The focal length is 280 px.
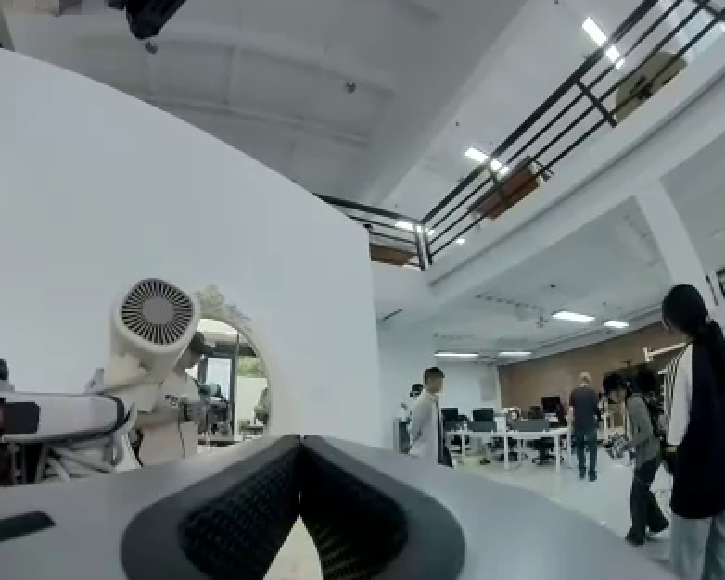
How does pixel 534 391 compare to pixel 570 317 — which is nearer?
pixel 570 317

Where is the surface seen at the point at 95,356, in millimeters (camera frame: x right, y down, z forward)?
(-748, 185, 564)

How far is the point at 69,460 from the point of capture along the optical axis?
0.305ft

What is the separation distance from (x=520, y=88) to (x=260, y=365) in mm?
5910

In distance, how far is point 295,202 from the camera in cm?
118.4

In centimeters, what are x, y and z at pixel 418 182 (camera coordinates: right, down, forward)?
(122.9, -230.2, 592.5)

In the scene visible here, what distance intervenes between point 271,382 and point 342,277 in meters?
0.52

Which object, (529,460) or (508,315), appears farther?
(529,460)

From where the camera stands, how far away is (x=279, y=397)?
0.82 meters

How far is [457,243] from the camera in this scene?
11.934ft

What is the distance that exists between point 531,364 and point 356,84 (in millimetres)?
6665

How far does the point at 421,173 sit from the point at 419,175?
2.14 inches

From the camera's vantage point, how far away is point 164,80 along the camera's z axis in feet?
11.46

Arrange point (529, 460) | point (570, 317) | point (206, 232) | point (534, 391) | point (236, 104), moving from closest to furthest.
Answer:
point (206, 232), point (570, 317), point (236, 104), point (529, 460), point (534, 391)

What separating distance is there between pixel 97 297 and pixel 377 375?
101.3 centimetres

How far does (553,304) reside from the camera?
4328 millimetres

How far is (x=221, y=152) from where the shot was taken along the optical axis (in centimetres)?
108.4

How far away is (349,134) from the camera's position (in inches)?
201.94

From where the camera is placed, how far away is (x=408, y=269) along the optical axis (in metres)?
3.45

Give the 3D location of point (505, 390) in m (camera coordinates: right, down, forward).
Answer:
(3.418, 2.291, 6.209)

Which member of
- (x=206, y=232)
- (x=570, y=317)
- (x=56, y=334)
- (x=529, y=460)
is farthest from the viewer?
(x=529, y=460)

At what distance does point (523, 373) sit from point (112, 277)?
7276 millimetres

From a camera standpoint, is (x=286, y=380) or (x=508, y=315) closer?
(x=286, y=380)
